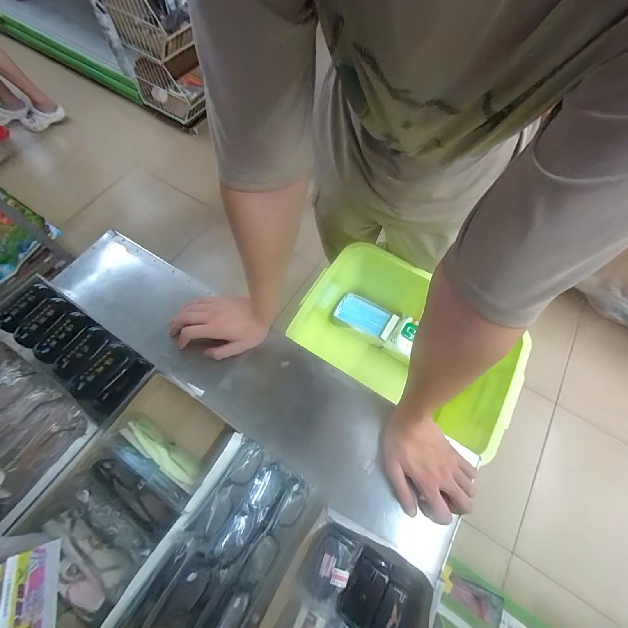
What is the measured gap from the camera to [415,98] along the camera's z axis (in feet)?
0.843

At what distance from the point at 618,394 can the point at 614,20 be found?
5.920 feet

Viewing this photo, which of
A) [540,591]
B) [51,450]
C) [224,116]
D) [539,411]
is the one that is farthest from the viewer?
[539,411]

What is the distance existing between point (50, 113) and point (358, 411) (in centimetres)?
230.3

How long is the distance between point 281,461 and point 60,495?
289mm

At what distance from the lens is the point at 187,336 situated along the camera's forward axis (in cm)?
49.5

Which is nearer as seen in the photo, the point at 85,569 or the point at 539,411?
the point at 85,569

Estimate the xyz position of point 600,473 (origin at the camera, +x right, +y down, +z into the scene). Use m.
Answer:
(1.249, 0.697, 1.293)

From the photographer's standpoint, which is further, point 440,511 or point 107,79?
point 107,79

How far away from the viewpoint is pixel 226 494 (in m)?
0.402

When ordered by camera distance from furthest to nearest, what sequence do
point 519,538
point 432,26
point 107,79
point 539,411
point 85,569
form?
point 107,79 → point 539,411 → point 519,538 → point 85,569 → point 432,26

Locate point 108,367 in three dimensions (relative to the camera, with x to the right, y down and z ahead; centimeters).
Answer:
(-28.7, 7.4, 41.4)

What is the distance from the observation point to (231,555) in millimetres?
373

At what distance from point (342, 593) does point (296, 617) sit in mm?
64

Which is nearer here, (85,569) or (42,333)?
(85,569)

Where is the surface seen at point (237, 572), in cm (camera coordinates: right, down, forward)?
(-9.4, 31.9, 36.5)

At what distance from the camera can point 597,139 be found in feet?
0.541

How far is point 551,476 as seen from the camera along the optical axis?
1.297m

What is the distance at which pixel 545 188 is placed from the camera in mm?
189

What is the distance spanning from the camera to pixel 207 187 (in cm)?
216.5

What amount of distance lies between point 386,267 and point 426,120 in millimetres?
742

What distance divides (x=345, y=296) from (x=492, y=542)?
1.126 m

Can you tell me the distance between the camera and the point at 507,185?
0.725 feet
